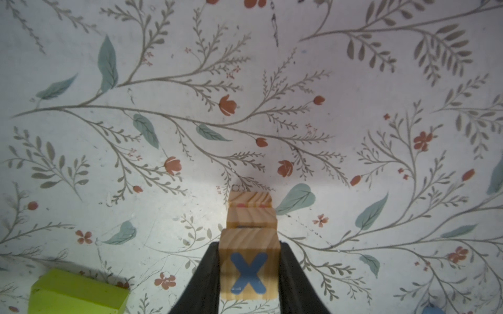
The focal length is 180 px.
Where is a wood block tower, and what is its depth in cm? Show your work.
Position in the image: (249, 246)
Endpoints: (218, 245), (280, 246)
Apparent span = √((280 − 218)² + (246 − 245)²) = 62 px
Real span ≈ 2.9 cm
Depth = focal length × real span ÷ apparent span = 180 × 2.9 ÷ 62 = 8.4 cm
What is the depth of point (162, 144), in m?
0.116
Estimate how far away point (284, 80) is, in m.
0.109
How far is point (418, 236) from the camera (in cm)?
14.1
